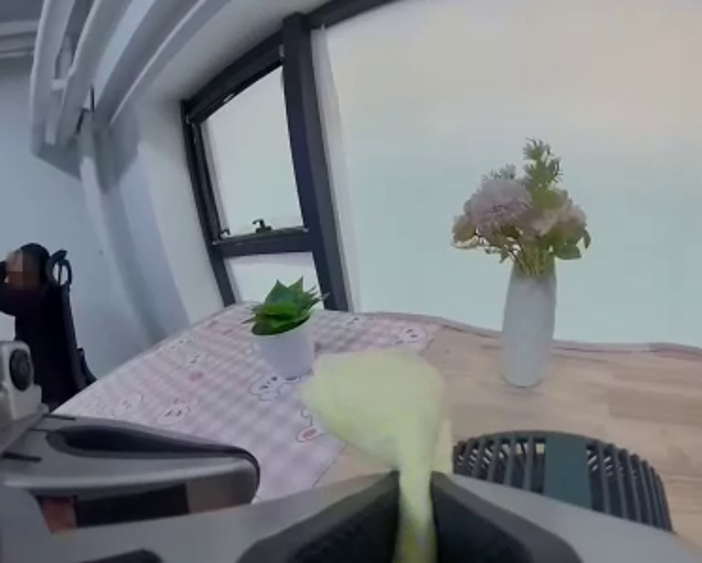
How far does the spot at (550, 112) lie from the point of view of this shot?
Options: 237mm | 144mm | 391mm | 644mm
644mm
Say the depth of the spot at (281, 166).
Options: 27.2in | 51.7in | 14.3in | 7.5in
51.7in
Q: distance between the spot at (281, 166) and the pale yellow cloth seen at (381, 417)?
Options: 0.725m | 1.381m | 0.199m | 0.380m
1.381m
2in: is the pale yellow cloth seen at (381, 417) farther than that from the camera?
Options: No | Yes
Yes
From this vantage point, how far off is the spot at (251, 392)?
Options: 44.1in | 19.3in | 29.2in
19.3in
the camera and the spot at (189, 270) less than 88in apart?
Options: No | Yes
Yes
